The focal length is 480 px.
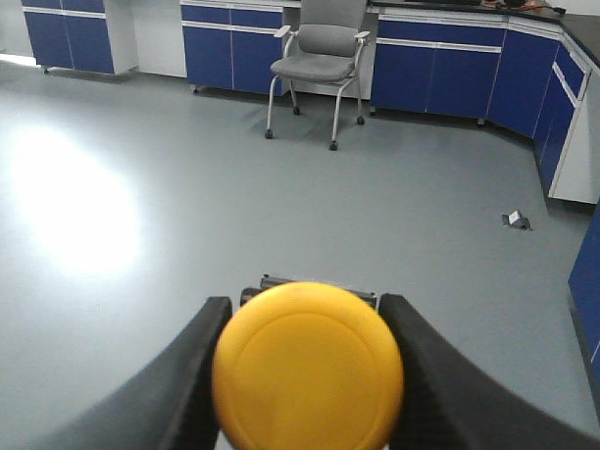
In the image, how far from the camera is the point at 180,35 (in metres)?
3.905

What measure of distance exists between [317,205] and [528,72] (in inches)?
63.30

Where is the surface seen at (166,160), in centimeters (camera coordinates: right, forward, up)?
(-76.6, 277.8, 37.2)

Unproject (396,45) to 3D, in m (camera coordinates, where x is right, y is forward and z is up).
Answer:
(0.643, 3.204, 1.197)

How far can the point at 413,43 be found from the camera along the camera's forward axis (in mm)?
3167

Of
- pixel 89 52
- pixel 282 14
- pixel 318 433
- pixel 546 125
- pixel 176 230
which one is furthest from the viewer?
pixel 89 52

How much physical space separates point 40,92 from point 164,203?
2262 millimetres

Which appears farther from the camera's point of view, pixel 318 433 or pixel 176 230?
pixel 176 230

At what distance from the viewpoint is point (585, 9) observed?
9.263 feet

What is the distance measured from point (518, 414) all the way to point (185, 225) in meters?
2.171

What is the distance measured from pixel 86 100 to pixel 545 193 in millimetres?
3219

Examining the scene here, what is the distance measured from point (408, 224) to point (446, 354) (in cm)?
218.2

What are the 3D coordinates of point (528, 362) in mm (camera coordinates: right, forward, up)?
(706, 1516, -424)

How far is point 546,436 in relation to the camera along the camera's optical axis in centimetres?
6.4

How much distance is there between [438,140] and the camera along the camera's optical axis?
10.277 feet

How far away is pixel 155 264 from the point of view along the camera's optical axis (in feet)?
6.267

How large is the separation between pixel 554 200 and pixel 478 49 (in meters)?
1.185

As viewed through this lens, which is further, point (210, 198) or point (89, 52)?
point (89, 52)

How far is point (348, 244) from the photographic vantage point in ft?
6.754

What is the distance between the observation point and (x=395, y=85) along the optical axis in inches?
131.37

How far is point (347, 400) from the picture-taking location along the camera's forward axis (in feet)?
0.306

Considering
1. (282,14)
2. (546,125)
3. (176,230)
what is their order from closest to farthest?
(176,230)
(546,125)
(282,14)

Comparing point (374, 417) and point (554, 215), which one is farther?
point (554, 215)
